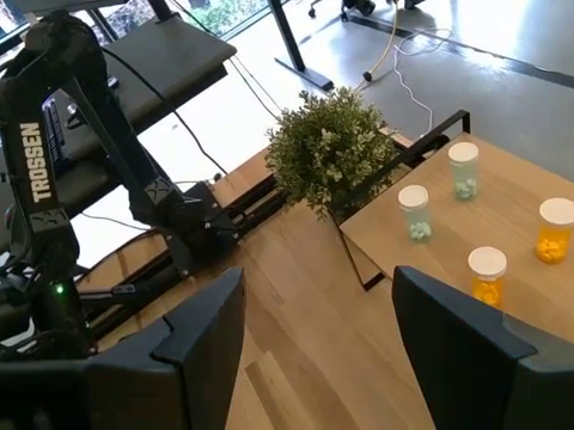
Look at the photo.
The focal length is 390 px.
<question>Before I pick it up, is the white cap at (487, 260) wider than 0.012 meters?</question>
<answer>Yep</answer>
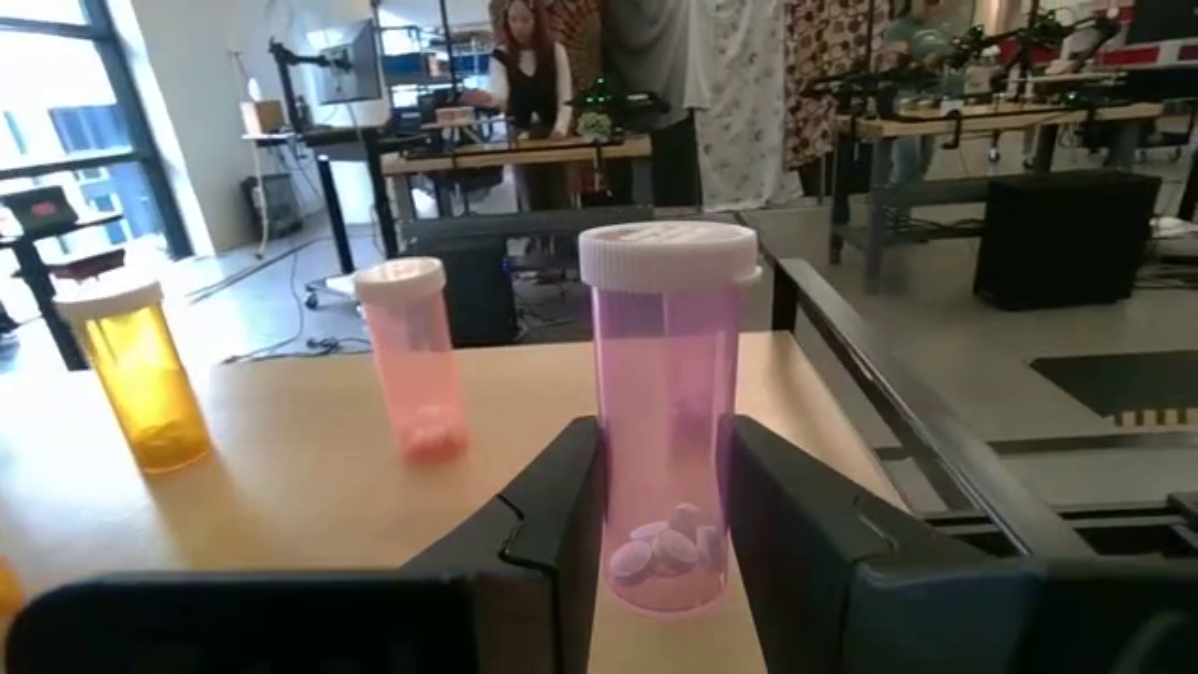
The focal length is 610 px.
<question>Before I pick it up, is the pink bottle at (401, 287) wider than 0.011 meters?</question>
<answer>Yep</answer>
